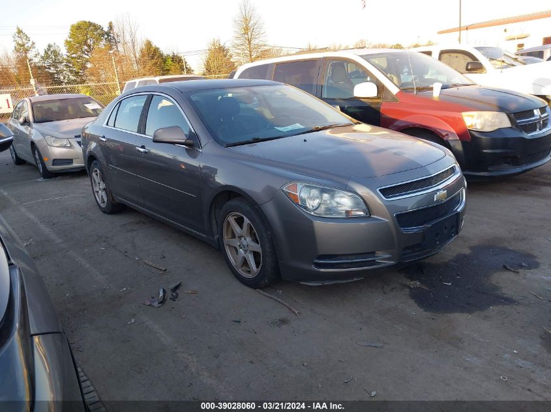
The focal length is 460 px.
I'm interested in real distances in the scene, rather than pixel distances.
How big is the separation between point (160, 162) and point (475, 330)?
122 inches

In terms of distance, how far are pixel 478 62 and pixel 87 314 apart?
26.6 feet

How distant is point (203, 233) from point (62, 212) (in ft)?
10.6

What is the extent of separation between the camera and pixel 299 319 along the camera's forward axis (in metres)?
3.28

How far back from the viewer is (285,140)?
13.1 feet

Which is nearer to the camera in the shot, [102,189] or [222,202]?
[222,202]

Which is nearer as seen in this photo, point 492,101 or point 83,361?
point 83,361

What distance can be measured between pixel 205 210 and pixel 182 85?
4.79 ft

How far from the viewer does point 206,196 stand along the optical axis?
13.0 feet

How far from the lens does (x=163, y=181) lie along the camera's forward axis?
4.50m

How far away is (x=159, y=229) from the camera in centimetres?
538

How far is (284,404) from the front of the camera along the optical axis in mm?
2484

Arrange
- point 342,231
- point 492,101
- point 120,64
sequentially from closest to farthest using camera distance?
point 342,231
point 492,101
point 120,64

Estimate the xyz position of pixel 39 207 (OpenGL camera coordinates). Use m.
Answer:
(-3.51, -0.02, -6.82)

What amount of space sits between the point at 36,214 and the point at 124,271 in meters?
2.93

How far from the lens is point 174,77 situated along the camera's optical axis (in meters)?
13.9

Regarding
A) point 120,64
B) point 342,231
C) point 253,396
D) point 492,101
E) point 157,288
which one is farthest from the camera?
point 120,64

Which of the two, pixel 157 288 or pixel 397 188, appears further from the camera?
pixel 157 288

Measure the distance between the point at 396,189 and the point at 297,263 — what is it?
35.0 inches

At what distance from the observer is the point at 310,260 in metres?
3.29

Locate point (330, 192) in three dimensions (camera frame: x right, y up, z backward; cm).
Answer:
(38, 9, -321)

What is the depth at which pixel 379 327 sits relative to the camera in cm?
311

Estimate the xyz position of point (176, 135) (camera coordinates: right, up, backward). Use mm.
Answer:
(-875, 622, -4055)
